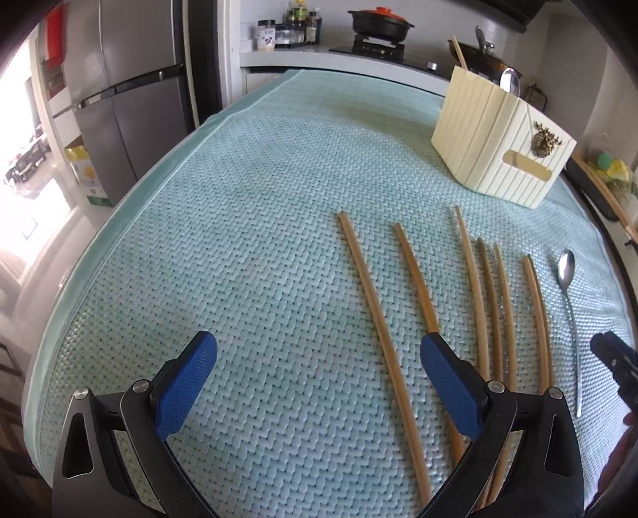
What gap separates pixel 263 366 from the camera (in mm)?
116

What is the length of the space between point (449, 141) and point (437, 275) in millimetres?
192

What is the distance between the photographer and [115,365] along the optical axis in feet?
0.33

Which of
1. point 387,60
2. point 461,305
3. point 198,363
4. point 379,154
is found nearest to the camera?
point 198,363

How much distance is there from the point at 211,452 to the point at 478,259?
0.22 m

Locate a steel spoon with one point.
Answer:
(568, 302)

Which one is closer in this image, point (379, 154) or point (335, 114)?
point (379, 154)

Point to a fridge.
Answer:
(119, 99)

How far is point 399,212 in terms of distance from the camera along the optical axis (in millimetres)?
193

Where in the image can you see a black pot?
(379, 20)

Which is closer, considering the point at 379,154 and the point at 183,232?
the point at 183,232

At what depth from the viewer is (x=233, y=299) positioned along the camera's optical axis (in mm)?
137

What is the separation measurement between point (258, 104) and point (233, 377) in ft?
1.26

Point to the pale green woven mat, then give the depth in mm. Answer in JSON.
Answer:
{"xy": [239, 238], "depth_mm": 164}

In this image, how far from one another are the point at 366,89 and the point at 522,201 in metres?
0.40

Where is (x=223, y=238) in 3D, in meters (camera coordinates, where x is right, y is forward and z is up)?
(-0.066, 0.164, 0.018)

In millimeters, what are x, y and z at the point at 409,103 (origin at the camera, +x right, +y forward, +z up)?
(192, 406, 333)

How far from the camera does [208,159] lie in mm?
223

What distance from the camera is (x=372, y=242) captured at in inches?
6.73

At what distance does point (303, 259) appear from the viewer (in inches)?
6.22

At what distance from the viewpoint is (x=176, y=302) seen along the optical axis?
132 mm
